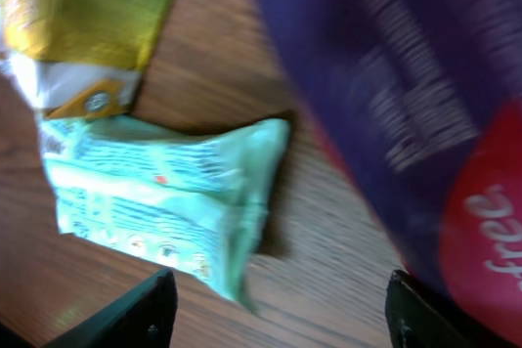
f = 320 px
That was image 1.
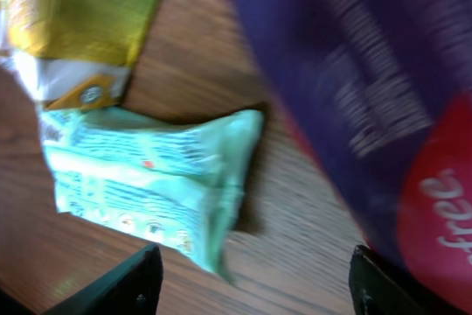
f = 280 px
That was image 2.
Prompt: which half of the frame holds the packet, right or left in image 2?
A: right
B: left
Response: B

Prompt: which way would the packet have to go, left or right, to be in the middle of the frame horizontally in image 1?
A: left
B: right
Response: B

